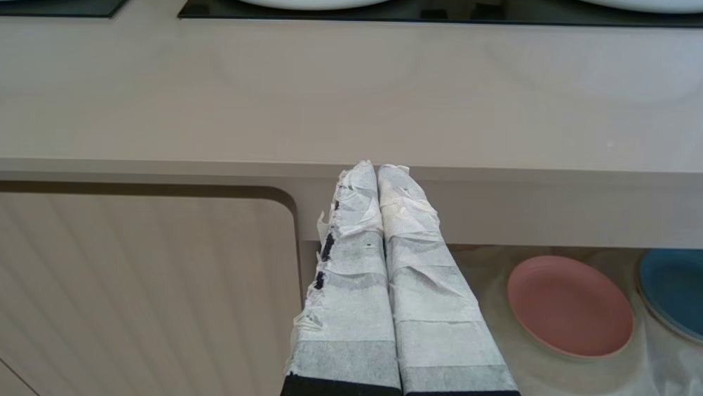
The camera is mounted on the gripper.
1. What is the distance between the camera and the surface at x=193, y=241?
41.4 cm
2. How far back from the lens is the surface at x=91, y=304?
48.3 cm
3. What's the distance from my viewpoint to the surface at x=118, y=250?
42.3 cm
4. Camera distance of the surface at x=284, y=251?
42.1 cm
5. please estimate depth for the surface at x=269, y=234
40.7 cm
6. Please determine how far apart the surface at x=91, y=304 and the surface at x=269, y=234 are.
23.7 cm
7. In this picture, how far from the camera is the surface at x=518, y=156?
37.6 cm
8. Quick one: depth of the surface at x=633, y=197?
39.1 cm
